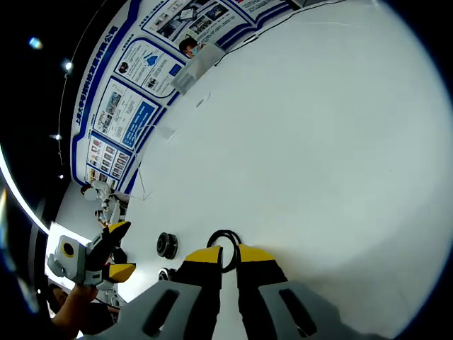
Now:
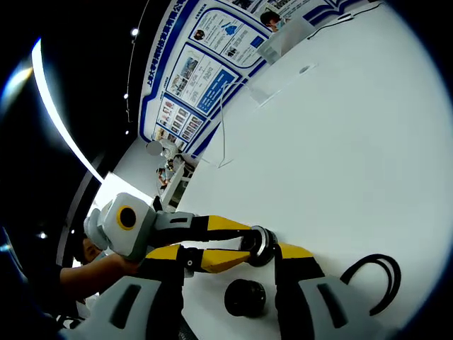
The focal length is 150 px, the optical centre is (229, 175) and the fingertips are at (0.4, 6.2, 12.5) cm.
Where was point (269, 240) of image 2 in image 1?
[169, 240]
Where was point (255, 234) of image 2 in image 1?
[162, 238]
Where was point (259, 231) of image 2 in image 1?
[164, 236]
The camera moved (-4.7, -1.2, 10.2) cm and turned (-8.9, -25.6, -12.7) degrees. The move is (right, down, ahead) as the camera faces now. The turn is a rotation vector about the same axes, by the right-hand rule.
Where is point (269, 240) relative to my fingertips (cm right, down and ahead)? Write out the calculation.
In image 1: (169, 240)
Lens distortion: too large to triangulate
Depth ≈ 12.9 cm
Right of the camera ≈ 3.8 cm
Down from the camera ≈ 6.2 cm
Offset = (right, down, depth) - fingertips = (3.8, 6.2, 12.9) - (0.4, 6.2, 12.5) = (3.4, 0.0, 0.4) cm
Between the fingers? maybe
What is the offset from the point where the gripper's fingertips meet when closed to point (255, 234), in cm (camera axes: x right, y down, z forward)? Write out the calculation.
In image 1: (162, 238)
Lens distortion: too large to triangulate
Depth ≈ 14.1 cm
Right of the camera ≈ 2.6 cm
Down from the camera ≈ 5.9 cm
Offset = (right, down, depth) - fingertips = (2.6, 5.9, 14.1) - (0.4, 6.2, 12.5) = (2.2, -0.3, 1.6) cm
Between the fingers? no
